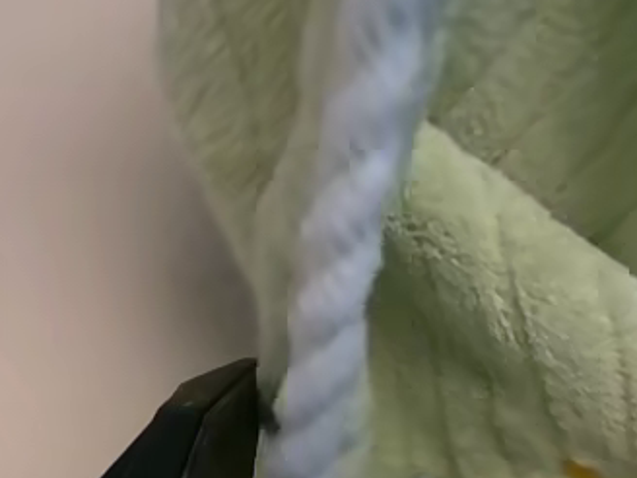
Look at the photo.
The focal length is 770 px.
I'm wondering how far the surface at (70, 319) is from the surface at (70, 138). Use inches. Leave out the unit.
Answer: 3.2
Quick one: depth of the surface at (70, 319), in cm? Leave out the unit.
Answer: 21.4
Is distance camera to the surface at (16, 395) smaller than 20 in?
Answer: yes
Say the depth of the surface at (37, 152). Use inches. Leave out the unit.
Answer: 10.5
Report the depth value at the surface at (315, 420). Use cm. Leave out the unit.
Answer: 10.5
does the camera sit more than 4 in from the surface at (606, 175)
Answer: yes
